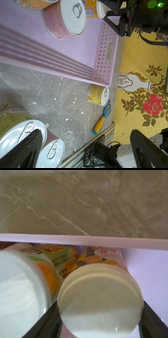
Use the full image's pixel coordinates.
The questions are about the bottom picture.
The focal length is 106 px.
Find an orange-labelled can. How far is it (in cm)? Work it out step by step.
Position in the image: (99, 294)
Edges: (59, 292), (141, 292)
Apparent size = 141 − 59 = 82 px
Physical size ≈ 5.6 cm
Distance from the camera = focal length × physical size / apparent size = 106 × 5.6 / 82 = 7.2 cm
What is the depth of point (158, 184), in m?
0.13
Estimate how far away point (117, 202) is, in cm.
14.6
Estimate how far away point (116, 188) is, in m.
0.14
